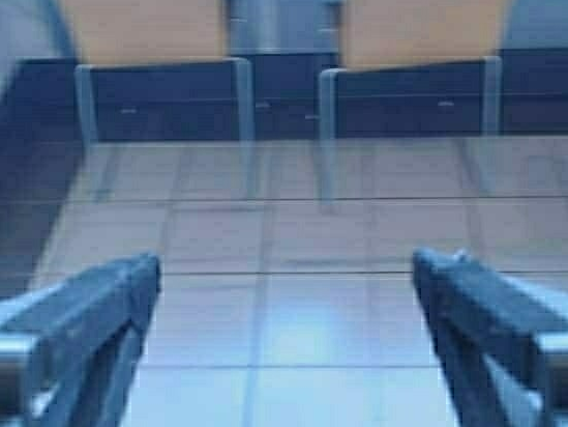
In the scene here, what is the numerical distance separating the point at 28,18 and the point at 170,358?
4.006ft

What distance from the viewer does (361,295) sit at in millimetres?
1688

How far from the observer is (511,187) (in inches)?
72.81

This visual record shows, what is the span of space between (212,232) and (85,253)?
1.115 feet

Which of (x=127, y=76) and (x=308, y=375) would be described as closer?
(x=308, y=375)

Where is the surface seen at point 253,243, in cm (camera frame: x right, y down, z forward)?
(-8.0, 7.8, 180.1)

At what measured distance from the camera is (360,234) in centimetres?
178.8

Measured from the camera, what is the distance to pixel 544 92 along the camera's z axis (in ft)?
7.111

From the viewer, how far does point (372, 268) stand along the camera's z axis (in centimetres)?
171.3

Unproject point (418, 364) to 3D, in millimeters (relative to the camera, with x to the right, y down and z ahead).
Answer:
(308, 345, 1541)

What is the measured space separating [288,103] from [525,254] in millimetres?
945

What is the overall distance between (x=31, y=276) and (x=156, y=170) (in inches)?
19.22

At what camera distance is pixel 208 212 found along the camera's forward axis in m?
1.894

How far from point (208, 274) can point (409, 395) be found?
59.6cm

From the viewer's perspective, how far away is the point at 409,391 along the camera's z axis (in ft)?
4.898

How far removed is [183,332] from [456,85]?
118.9cm

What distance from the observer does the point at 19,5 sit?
6.991 ft

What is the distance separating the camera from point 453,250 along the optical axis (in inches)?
67.61

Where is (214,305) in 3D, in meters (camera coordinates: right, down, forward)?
(-0.173, 0.228, 1.690)
